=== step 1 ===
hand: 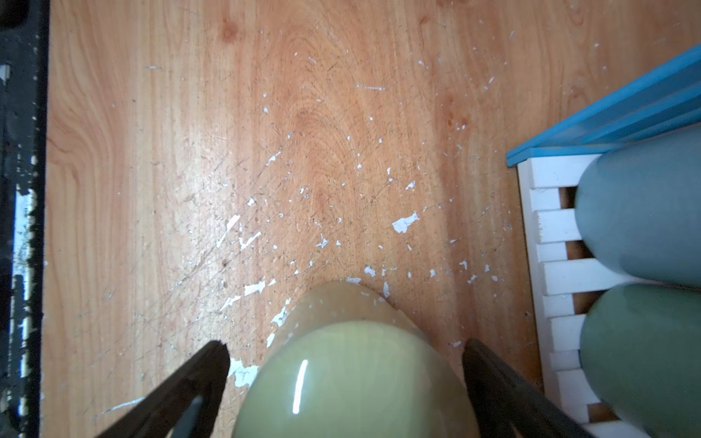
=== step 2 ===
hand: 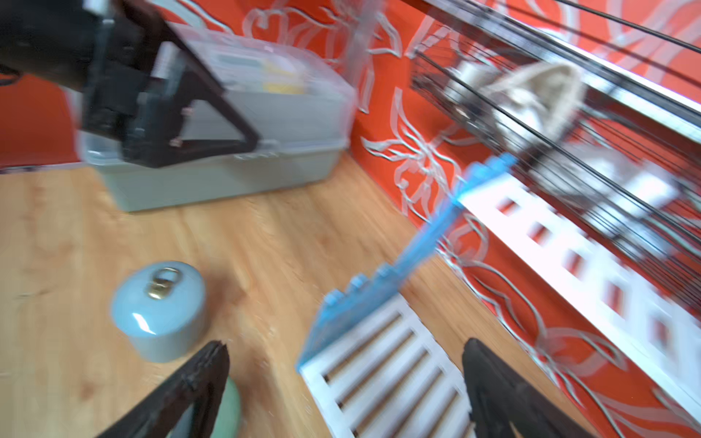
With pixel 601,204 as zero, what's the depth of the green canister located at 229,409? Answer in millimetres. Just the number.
-66
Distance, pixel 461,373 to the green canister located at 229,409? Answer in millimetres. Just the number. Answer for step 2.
352
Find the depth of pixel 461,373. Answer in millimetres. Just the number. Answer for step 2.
397
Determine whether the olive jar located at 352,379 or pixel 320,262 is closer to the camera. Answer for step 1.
olive jar located at 352,379
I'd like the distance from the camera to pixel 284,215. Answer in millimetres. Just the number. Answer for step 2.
505
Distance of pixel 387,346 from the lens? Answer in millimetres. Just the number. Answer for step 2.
384
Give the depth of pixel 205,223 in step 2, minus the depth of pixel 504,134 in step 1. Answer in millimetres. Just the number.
249
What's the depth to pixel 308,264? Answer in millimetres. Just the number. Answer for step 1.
164
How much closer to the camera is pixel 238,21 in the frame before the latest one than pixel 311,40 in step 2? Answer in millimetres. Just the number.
420
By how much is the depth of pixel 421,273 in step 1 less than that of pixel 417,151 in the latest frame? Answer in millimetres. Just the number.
460
